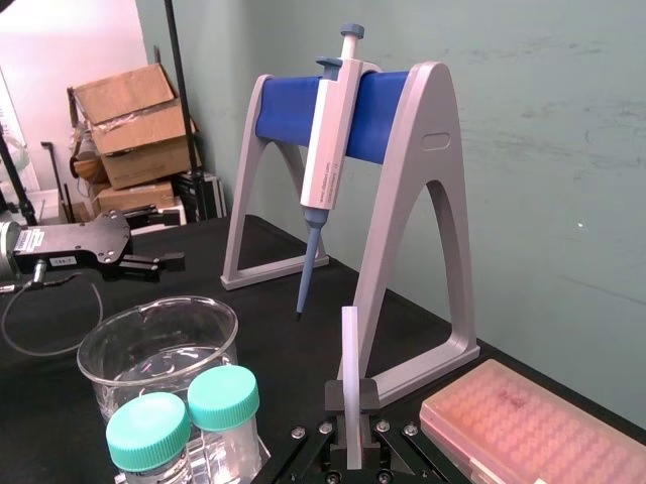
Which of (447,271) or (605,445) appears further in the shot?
(447,271)

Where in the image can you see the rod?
[350, 348]

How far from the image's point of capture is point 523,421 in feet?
0.843

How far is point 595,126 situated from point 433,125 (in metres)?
0.384

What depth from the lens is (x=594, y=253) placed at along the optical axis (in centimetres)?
56.0

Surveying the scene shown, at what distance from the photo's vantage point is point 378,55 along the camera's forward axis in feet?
2.646

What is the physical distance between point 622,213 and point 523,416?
0.398 meters

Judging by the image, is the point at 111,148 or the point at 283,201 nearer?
the point at 283,201

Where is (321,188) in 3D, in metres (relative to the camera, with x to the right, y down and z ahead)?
(-0.005, -0.049, 0.325)

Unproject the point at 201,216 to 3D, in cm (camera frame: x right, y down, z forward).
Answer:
(-38.1, -9.8, 120.5)

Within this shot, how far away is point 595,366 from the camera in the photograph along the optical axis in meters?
0.597

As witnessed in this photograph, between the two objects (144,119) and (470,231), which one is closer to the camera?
(470,231)

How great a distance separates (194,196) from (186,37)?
673mm

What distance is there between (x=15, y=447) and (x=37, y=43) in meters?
2.458

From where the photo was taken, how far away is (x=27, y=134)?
7.105 ft

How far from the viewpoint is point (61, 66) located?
212.3cm

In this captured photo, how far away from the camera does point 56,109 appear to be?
85.97 inches

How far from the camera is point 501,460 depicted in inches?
9.09
